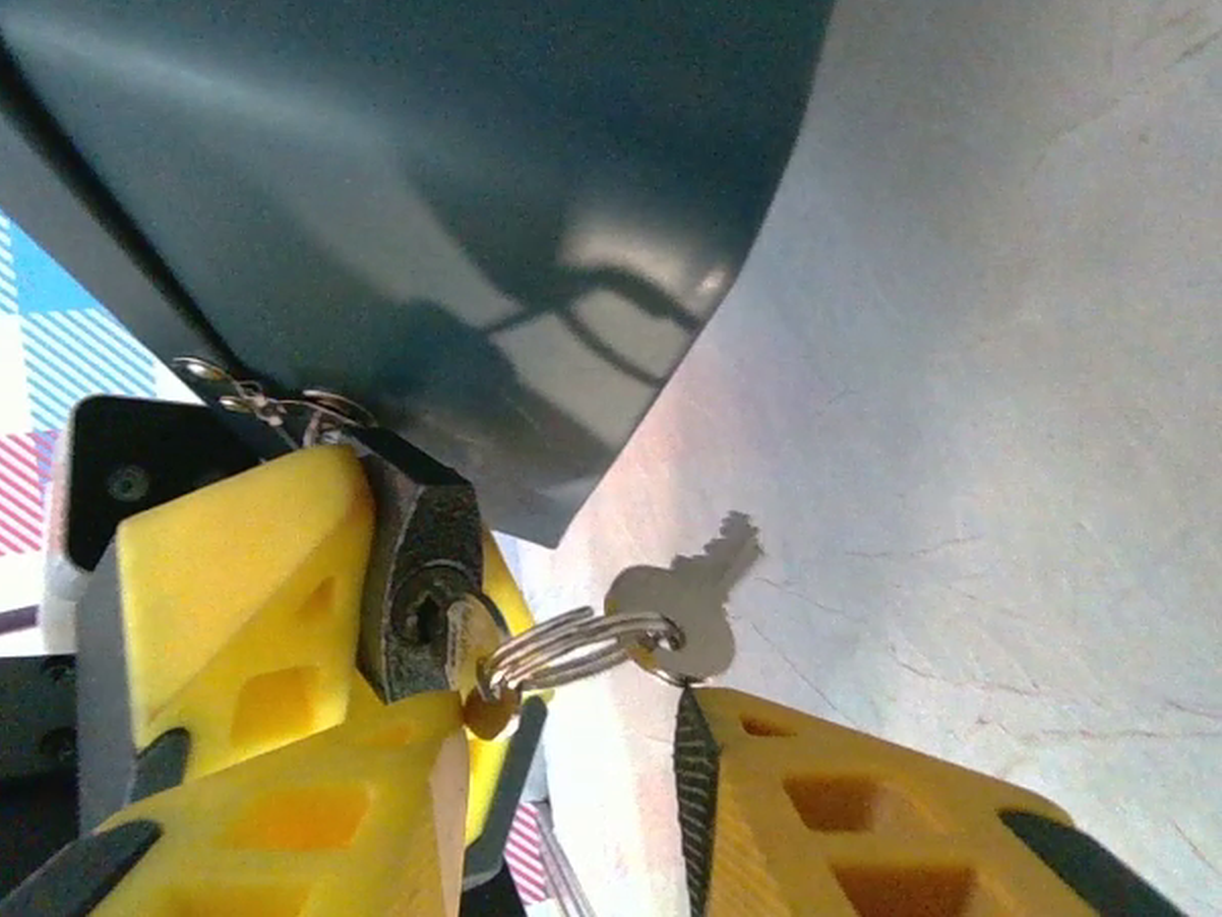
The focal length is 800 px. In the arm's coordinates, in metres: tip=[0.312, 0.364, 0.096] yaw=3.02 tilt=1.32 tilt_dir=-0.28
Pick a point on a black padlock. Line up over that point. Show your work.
Black padlock: pixel (413, 562)
Where the gripper would land: (1136, 629)
Gap right in the picture: about -0.015 m
Gap up in the picture: about 0.017 m
Picture right, in the arm's axes = (cos(yaw), sin(yaw)) = (cos(3.02), sin(3.02)) = (-0.993, 0.121)
Picture up, in the arm's axes = (-sin(yaw), cos(yaw)) = (-0.121, -0.993)
Move = gap right * picture right + gap up * picture up = -0.015 * (-0.993, 0.121) + 0.017 * (-0.121, -0.993) = (0.013, -0.019) m
Goal = tip + move = (0.312, 0.364) + (0.013, -0.019) = (0.325, 0.345) m
Length of the move = sqrt(0.013^2 + (-0.019)^2) = 0.023 m
Lined up to begin with (within 0.02 m)? 0.023 >= 0.02, so no
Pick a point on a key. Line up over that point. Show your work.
Key: pixel (464, 657)
Where the gripper would land: (1136, 629)
Gap right in the picture: about -0.015 m
Gap up in the picture: about 0.003 m
Picture right, in the arm's axes = (cos(yaw), sin(yaw)) = (cos(3.02), sin(3.02)) = (-0.993, 0.121)
Picture up, in the arm's axes = (-sin(yaw), cos(yaw)) = (-0.121, -0.993)
Move = gap right * picture right + gap up * picture up = -0.015 * (-0.993, 0.121) + 0.003 * (-0.121, -0.993) = (0.015, -0.005) m
Goal = tip + move = (0.312, 0.364) + (0.015, -0.005) = (0.327, 0.359) m
Length of the move = sqrt(0.015^2 + (-0.005)^2) = 0.016 m
Lined up to begin with (within 0.02 m)? 0.016 < 0.02, so yes
